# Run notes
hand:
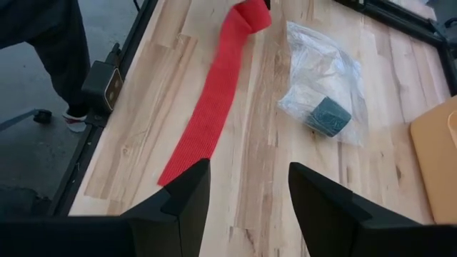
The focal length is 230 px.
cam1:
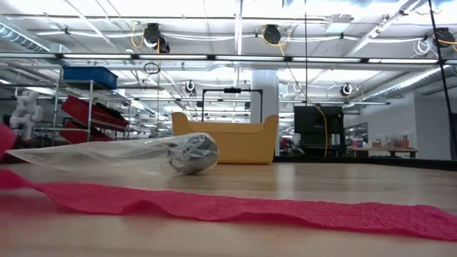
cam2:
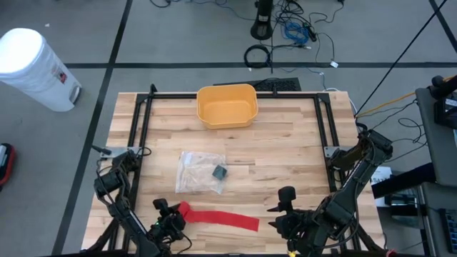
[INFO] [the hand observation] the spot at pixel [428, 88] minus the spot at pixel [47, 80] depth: -0.507 metres
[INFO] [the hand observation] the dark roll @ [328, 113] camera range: 0.361 metres
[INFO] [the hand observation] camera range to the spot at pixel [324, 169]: 0.377 metres
